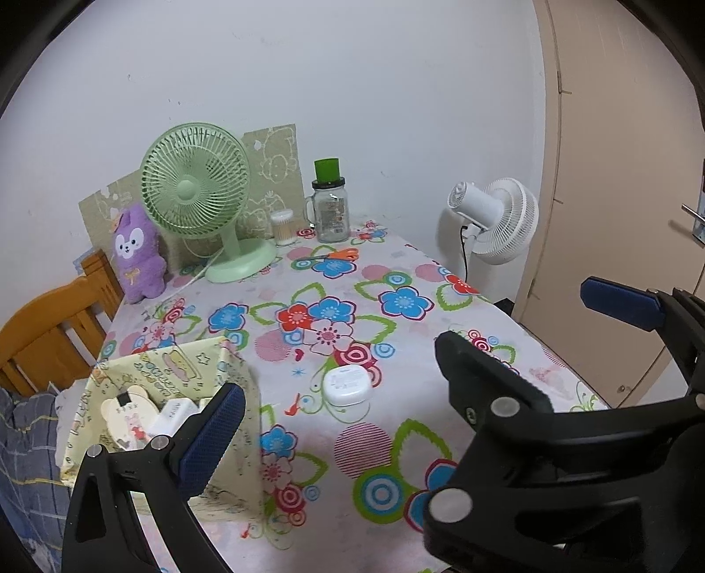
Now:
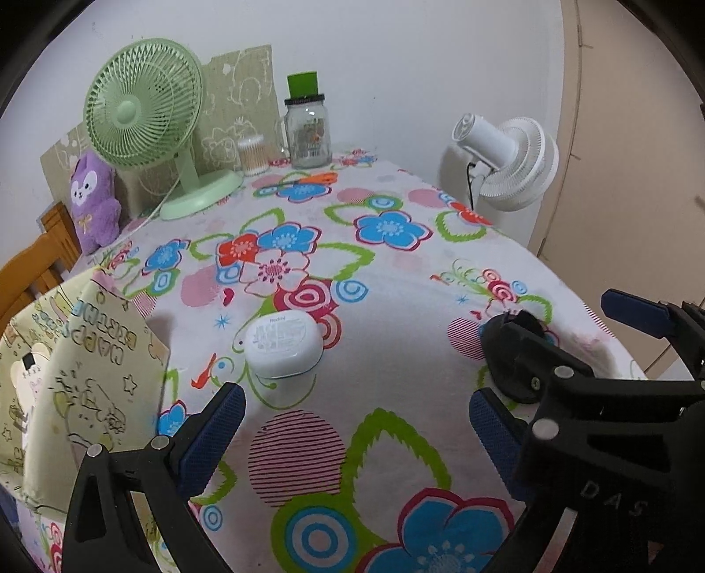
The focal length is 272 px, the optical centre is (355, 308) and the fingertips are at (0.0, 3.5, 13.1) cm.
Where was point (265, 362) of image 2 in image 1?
[340, 397]
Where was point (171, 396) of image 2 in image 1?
[269, 422]
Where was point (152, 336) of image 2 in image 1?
[252, 382]
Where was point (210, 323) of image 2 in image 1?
[289, 373]
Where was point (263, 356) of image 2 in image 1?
[339, 393]
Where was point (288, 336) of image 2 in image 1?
[353, 380]
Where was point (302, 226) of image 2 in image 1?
[341, 301]
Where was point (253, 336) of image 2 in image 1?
[330, 381]
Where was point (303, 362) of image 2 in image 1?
[363, 395]
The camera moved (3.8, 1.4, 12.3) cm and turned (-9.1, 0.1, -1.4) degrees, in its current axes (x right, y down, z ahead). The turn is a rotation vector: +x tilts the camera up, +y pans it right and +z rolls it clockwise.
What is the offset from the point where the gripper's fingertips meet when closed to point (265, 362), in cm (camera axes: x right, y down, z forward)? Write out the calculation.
Match in image 1: (340, 397)
Lens distortion: small
Corrected for the turn = (340, 397) rotated by (9.1, -0.1, 1.4) degrees = (339, 351)
Shift in x = 339 - 265 = 74 px
Pixels from centre = 339 - 355 = -16 px
Depth = (focal length · move right - pixels from centre · move ahead) / shift = (272 · 3.8 - (-16) · 12.3) / 74 = (1033.6 - (-196.8)) / 74 = 1230.4 / 74 = 16.6 cm
Right of the camera ≈ -5.8 cm
Down from the camera ≈ 3.5 cm
Offset = (right, down, depth) - fingertips = (-5.8, 3.5, 16.6) - (0.0, 3.5, 13.1) = (-5.8, 0.0, 3.5) cm
Between the fingers? no
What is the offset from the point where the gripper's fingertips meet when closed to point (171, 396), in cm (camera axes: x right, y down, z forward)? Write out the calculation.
Match in image 1: (269, 422)
Lens distortion: too large to triangulate
Depth ≈ 15.8 cm
Right of the camera ≈ -13.5 cm
Down from the camera ≈ 6.5 cm
Offset = (right, down, depth) - fingertips = (-13.5, 6.5, 15.8) - (0.0, 3.5, 13.1) = (-13.5, 3.0, 2.7) cm
Between the fingers? no
